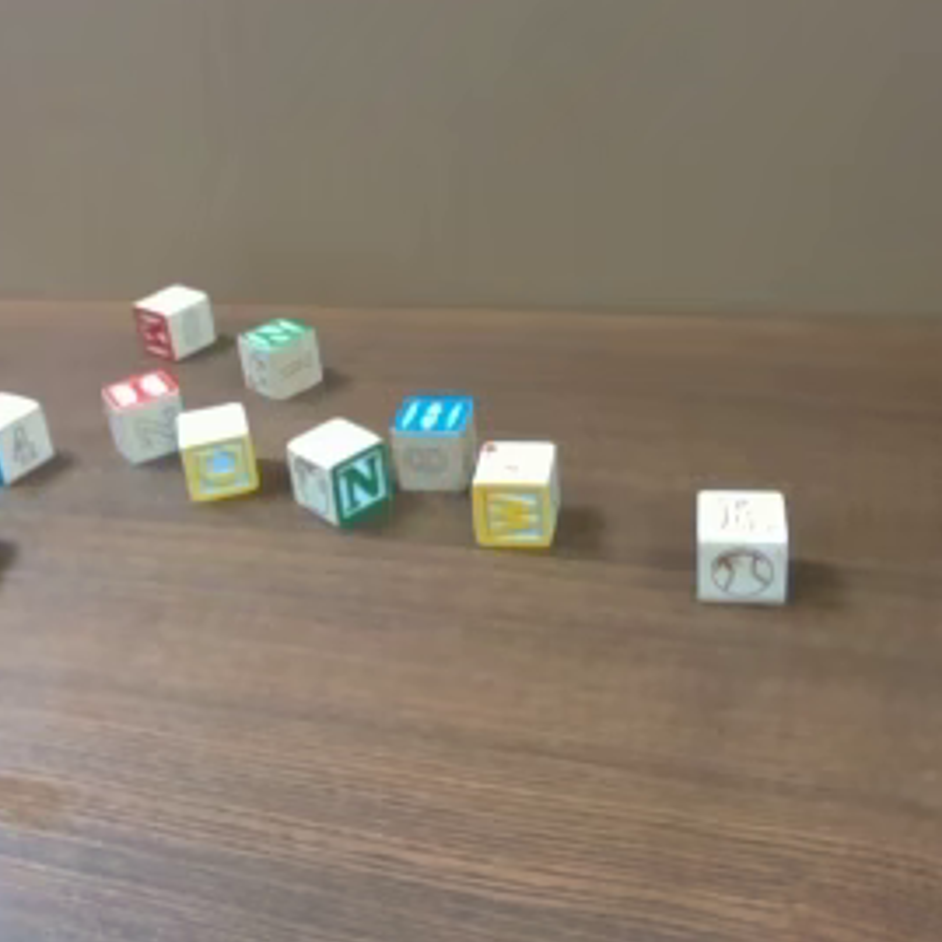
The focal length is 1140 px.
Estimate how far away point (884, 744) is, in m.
0.336
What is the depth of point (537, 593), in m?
0.417
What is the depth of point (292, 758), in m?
0.352
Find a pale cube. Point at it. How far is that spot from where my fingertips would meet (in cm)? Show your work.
Where the fingertips would meet: pixel (480, 760), depth ~ 9.5 cm
Pale cube: pixel (740, 516), depth ~ 39.8 cm
Ahead = object depth - fingertip depth = 39.8 - 9.5 = 30.3 cm
Right of the fingertips ~ 9.0 cm
Down from the fingertips ~ 2.6 cm
Straight-line distance = sqrt(ahead**2 + right**2 + down**2) = sqrt(30.3**2 + 9.0**2 + 2.6**2) = 31.7 cm
